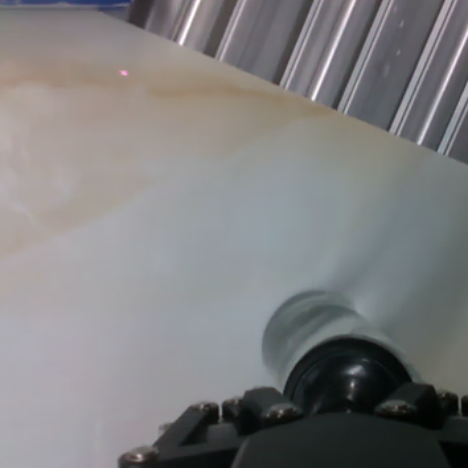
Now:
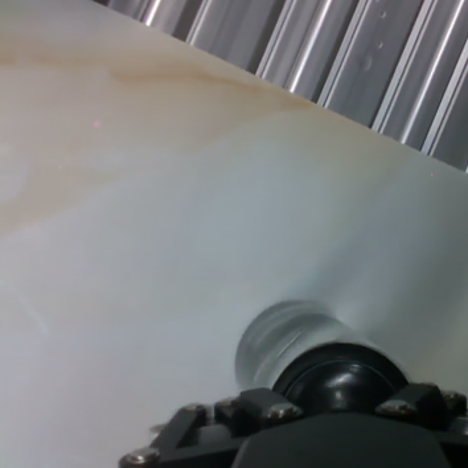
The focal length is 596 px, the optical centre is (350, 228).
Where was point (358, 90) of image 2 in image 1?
[377, 95]
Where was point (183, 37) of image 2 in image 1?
[212, 54]
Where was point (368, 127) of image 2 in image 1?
[385, 130]
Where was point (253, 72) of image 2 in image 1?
[277, 83]
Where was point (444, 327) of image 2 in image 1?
[458, 314]
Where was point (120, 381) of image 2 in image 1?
[160, 360]
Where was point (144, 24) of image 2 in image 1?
[178, 44]
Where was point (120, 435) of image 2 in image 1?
[161, 407]
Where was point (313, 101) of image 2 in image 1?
[334, 107]
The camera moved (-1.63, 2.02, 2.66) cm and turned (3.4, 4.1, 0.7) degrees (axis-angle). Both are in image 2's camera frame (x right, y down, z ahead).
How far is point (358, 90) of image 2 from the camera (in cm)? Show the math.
Match in image 1: (377, 95)
Lens distortion: small
With the camera's turn undone = (377, 95) rotated by (-3.4, -4.1, -0.7) degrees = (333, 132)
Disparity in y = 132 - 90 = 42 px
Pixels from centre = 132 - 228 = -96 px
Depth = (focal length · move down - pixels from centre · move ahead) / disparity = (596 · 2.02 - (-96) · 2.66) / 42 = (1203.92 - (-255.36)) / 42 = 1459.28 / 42 = 34.7 cm
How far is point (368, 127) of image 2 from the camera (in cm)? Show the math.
Match in image 1: (385, 130)
Lens distortion: small
With the camera's turn undone = (385, 130) rotated by (-3.4, -4.1, -0.7) degrees = (341, 166)
Disparity in y = 166 - 127 = 39 px
Pixels from centre = 166 - 228 = -62 px
Depth = (focal length · move down - pixels from centre · move ahead) / disparity = (596 · 2.02 - (-62) · 2.66) / 39 = (1203.92 - (-164.92)) / 39 = 1368.84 / 39 = 35.1 cm
